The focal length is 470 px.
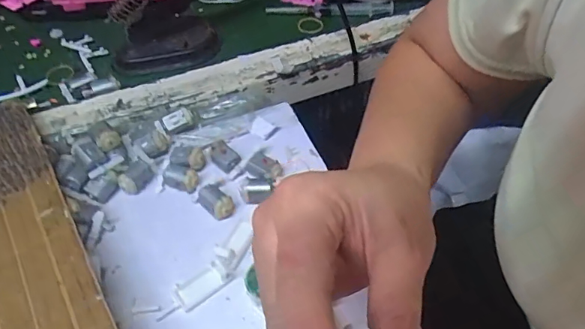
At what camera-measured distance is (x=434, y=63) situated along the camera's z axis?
1.176 feet

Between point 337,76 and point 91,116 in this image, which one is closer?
point 91,116

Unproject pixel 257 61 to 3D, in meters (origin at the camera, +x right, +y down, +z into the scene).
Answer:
(-0.037, -0.107, 0.489)

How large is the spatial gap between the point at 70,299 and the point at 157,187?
0.130 meters

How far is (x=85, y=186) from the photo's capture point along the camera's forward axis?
38.5 cm

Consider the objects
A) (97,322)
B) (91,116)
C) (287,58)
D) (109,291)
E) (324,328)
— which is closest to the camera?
(324,328)

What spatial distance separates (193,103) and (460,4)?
0.263 metres

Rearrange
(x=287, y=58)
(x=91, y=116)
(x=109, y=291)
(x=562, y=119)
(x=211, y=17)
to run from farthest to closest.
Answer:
(x=211, y=17) > (x=287, y=58) > (x=91, y=116) > (x=109, y=291) > (x=562, y=119)

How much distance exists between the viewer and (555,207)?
0.227 meters

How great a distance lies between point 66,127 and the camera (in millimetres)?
431

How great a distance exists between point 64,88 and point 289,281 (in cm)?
39.3

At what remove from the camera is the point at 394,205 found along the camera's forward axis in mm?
197

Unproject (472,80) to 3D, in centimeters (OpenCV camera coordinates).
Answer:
(13.6, -6.3, 35.3)

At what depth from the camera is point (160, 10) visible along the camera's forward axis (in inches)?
22.01

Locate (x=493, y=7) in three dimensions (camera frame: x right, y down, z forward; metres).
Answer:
(0.114, -0.089, 0.265)

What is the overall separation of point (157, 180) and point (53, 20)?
0.295m

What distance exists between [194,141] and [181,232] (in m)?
0.095

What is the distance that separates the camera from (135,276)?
1.150ft

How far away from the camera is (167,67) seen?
0.499 metres

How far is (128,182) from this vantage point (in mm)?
388

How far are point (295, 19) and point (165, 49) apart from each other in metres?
0.159

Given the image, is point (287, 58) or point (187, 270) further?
point (287, 58)
